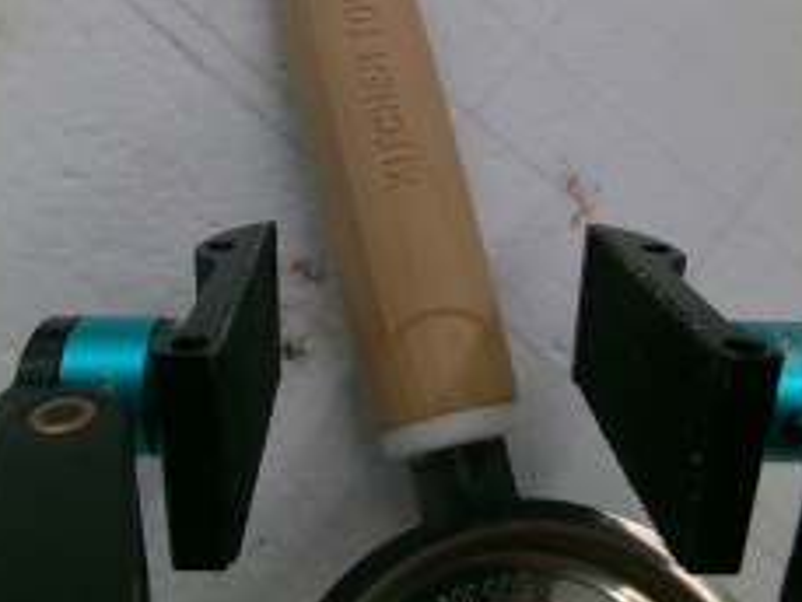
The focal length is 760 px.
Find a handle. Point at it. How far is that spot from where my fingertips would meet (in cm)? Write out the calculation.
Where the fingertips would meet: pixel (422, 299), depth ≈ 11.4 cm
Handle: pixel (379, 134), depth ≈ 11.3 cm
Ahead = object depth − fingertip depth = 11.3 − 11.4 = -0.1 cm
Right of the fingertips ≈ -0.6 cm
Down from the fingertips ≈ -2.4 cm
Total distance = √(ahead² + right² + down²) = √((-0.1)² + (-0.6)² + (-2.4)²) = 2.5 cm
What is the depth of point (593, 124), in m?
0.136
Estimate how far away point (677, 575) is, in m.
0.101
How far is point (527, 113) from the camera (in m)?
0.135
